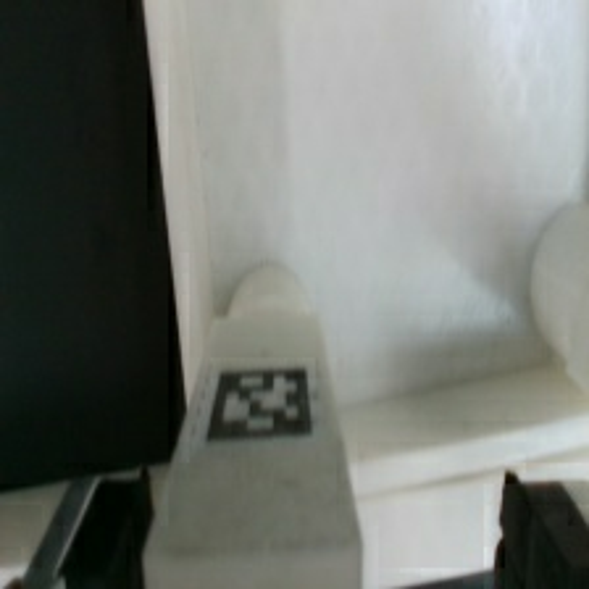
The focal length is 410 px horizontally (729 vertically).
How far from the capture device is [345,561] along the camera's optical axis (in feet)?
0.21

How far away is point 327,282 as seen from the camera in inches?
6.03

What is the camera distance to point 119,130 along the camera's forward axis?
0.14m

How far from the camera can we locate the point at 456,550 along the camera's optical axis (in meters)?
0.14

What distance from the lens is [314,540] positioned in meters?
0.06

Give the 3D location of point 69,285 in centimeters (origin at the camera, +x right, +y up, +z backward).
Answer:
(-8.2, 0.1, -15.0)

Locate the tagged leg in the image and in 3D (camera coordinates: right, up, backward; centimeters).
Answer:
[264, 422], at (-0.7, -1.5, -8.4)

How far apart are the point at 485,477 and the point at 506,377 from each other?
0.108 feet

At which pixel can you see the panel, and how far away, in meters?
(395, 237), 0.153 meters

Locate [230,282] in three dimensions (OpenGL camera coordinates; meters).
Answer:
(-0.025, 0.001, -0.151)

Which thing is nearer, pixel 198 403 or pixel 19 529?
pixel 198 403

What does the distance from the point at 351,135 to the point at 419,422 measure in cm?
6.2

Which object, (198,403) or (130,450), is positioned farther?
(130,450)

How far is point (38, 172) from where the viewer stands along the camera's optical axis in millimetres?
143

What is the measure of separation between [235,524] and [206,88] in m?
0.10

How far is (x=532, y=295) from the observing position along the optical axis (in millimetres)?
159

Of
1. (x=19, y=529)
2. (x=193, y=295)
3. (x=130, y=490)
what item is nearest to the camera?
(x=130, y=490)

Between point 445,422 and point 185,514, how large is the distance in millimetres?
105

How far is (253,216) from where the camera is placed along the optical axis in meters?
0.15
